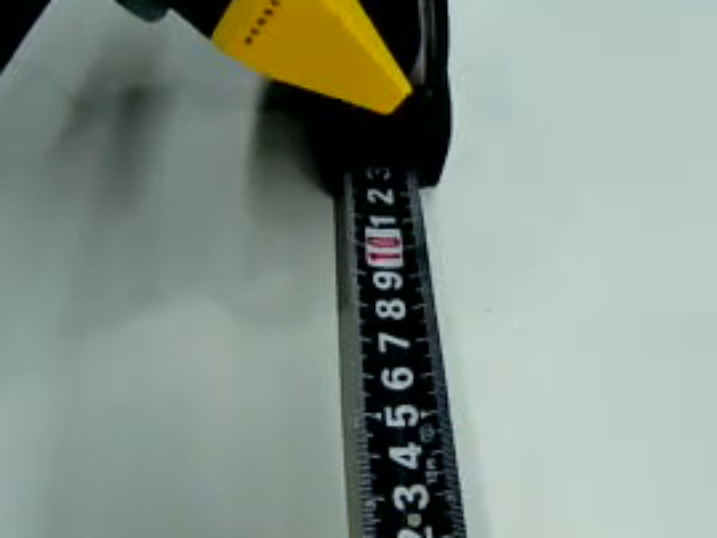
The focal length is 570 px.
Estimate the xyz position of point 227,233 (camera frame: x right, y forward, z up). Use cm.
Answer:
(-4.3, 18.2, 1.2)

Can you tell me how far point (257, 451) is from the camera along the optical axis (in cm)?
14.2

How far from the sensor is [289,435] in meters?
0.143

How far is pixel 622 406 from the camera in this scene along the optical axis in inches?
5.43

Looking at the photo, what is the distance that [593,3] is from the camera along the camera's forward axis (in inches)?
9.68

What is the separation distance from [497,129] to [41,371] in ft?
0.583

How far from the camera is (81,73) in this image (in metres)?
0.253

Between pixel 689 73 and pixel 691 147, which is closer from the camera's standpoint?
pixel 691 147

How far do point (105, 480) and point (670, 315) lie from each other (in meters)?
0.172

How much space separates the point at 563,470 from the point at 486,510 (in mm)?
23

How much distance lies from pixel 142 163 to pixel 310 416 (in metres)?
0.123

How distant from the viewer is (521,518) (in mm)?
125

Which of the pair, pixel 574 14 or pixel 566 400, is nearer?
pixel 566 400

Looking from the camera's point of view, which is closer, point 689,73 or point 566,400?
point 566,400

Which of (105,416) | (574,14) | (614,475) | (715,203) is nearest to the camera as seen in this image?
(614,475)

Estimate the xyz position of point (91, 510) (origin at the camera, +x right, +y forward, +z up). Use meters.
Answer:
(-0.076, 0.136, -0.065)

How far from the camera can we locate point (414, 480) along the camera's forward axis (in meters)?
0.121

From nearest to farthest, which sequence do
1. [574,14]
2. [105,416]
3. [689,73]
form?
[105,416] → [689,73] → [574,14]

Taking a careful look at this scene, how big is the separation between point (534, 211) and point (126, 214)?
0.141 metres

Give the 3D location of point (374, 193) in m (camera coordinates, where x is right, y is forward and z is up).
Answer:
(0.005, 0.170, 0.023)

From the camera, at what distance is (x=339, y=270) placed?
0.537 ft

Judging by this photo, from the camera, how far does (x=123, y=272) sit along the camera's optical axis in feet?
0.585

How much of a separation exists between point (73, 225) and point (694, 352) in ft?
0.707
